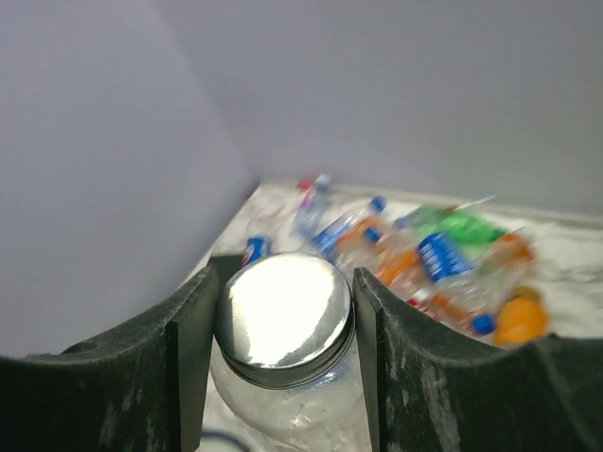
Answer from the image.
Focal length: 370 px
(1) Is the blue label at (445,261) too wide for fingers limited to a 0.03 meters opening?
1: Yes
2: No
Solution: 1
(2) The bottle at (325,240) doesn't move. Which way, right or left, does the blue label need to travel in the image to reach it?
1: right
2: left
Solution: 2
